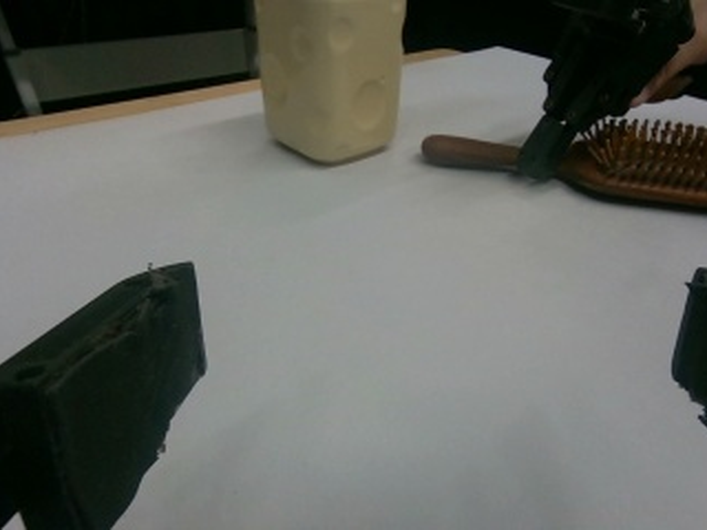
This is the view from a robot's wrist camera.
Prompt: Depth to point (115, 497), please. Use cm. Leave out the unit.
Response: 6.9

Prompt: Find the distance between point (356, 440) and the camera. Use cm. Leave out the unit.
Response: 17.2

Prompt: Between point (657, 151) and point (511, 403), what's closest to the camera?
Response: point (511, 403)

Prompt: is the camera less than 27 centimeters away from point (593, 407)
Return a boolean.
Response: True

